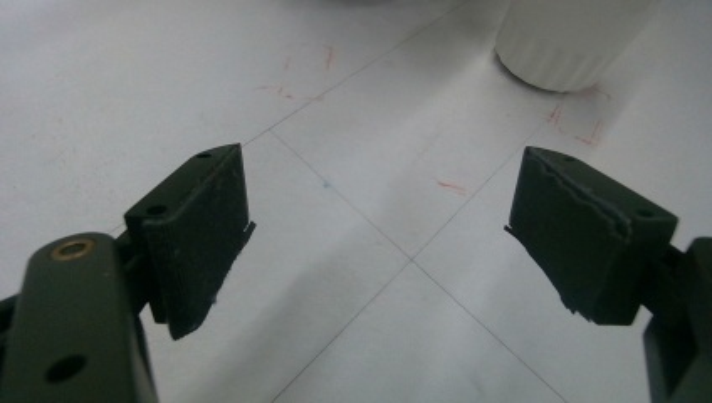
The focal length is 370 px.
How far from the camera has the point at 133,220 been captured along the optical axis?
0.073m

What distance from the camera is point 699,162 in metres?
0.188

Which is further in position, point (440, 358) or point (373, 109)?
point (373, 109)

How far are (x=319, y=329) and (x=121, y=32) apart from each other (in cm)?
20.0

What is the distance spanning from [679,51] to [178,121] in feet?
0.999

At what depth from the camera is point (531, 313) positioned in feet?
0.469

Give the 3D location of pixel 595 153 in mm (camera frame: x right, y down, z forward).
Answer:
(123, -25, 186)

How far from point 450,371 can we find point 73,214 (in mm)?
162

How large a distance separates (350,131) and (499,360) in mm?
119

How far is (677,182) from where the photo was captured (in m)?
0.181

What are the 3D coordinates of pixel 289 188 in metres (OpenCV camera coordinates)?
(-0.030, -0.006, 0.163)

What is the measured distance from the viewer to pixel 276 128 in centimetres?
18.0

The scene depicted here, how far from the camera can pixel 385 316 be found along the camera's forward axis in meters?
0.138

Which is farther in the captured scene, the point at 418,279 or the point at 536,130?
the point at 536,130

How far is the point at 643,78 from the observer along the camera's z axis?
0.714 feet

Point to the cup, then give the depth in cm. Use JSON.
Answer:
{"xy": [565, 39], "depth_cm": 17.5}

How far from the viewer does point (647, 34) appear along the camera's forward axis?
0.239 metres
